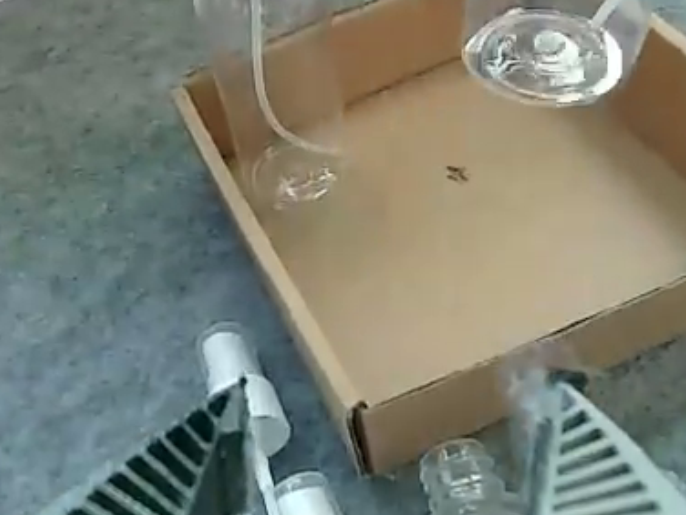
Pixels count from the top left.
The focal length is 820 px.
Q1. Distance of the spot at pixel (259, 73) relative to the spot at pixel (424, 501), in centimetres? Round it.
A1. roughly 14 cm

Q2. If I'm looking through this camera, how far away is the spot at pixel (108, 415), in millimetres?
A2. roughly 262 mm

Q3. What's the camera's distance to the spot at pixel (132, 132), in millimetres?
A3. roughly 347 mm

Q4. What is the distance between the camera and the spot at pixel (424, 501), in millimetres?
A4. roughly 234 mm

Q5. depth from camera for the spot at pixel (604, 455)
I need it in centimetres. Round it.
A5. roughly 11 cm

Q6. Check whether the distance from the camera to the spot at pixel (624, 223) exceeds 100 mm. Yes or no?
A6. yes

